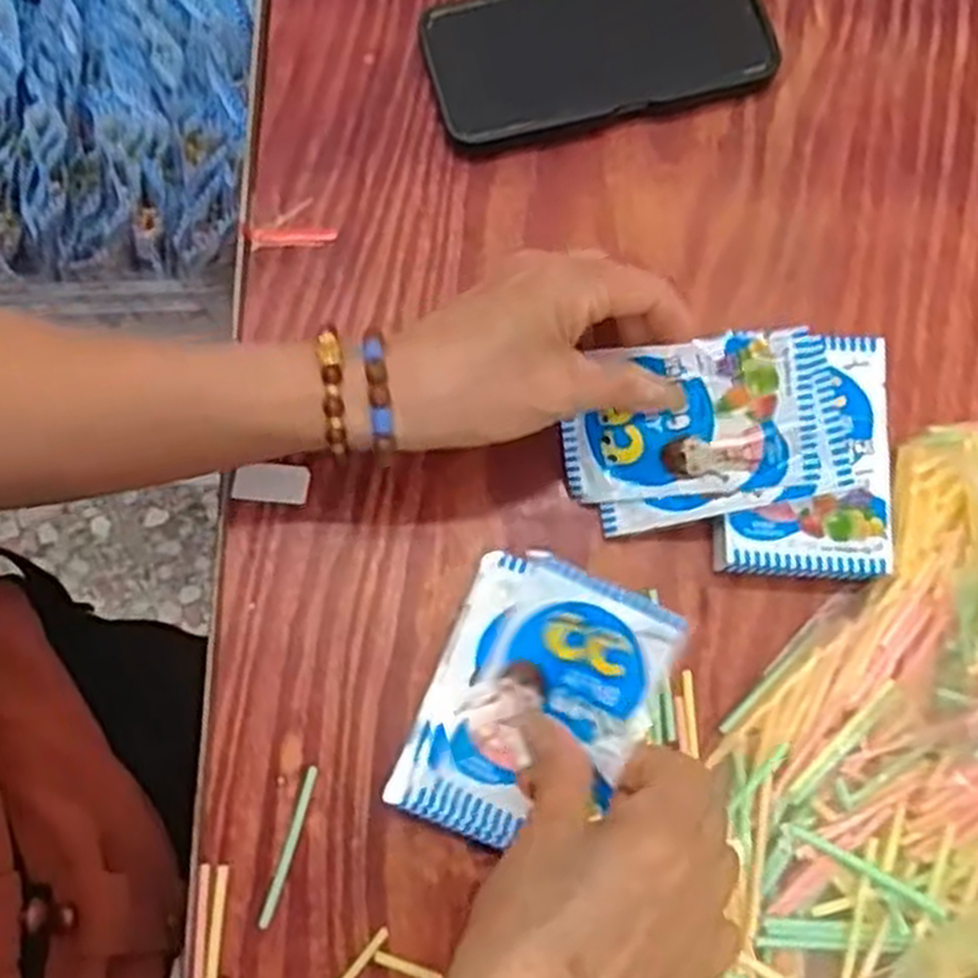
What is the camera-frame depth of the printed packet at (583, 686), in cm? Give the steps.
Edge pixels: (597, 577), (483, 846)
Actual size across the view ≈ 11.5 cm
Size in the image = sqrt((597 - 483)^2 + (846 - 577)^2) = 292 px
Focal length ≈ 990 px
Distance = focal length * actual size / size in the image = 990 * 11.5 / 292 = 39.0 cm
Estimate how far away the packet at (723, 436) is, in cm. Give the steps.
Edge pixels: (561, 454), (841, 406)
Actual size across the view ≈ 11.8 cm
Size in the image = sqrt((841 - 561)^2 + (454 - 406)^2) = 284 px
Distance = focal length * actual size / size in the image = 990 * 11.8 / 284 = 41.1 cm
